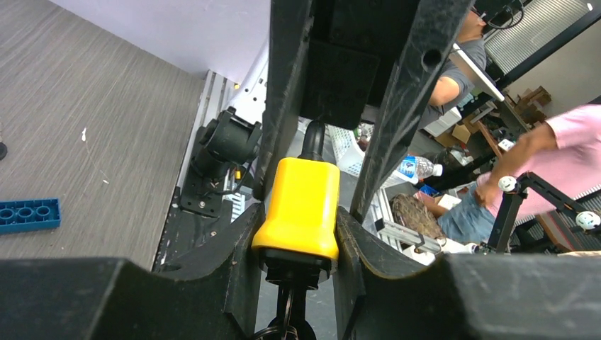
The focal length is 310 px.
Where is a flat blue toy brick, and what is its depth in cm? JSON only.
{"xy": [28, 214], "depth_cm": 35.3}
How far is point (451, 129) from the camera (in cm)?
432.3
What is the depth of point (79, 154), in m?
0.452
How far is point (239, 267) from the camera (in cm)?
8.9
